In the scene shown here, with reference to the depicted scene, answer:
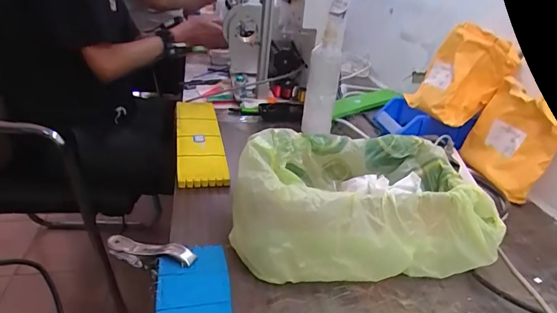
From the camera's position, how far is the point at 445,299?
43.9 centimetres

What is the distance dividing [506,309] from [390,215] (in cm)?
17.8

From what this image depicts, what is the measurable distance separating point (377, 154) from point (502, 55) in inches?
13.72

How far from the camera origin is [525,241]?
0.55 meters

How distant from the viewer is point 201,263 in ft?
1.39

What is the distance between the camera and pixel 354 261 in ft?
1.38

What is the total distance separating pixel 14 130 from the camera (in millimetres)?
839

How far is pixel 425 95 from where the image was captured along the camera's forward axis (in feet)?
2.54

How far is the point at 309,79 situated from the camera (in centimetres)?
73.5

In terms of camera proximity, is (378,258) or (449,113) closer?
(378,258)

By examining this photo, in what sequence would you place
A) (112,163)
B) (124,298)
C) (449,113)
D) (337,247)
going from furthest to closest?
(124,298)
(112,163)
(449,113)
(337,247)

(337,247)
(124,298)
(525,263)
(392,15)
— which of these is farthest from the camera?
(124,298)

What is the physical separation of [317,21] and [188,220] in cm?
46.9

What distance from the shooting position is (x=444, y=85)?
2.423 ft

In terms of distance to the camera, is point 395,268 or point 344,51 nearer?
point 395,268

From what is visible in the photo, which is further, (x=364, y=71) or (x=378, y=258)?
(x=364, y=71)

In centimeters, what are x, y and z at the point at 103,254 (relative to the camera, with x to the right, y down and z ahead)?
(-49.0, 27.5, 112.0)

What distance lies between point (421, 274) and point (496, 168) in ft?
1.05

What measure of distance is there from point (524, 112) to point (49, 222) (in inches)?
61.47

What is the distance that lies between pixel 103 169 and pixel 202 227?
432 millimetres

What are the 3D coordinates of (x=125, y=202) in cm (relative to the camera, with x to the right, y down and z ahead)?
(-38.8, 11.7, 100.7)

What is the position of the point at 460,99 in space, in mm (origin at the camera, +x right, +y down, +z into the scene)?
(325, -103, 704)

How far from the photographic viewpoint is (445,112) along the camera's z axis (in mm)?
709
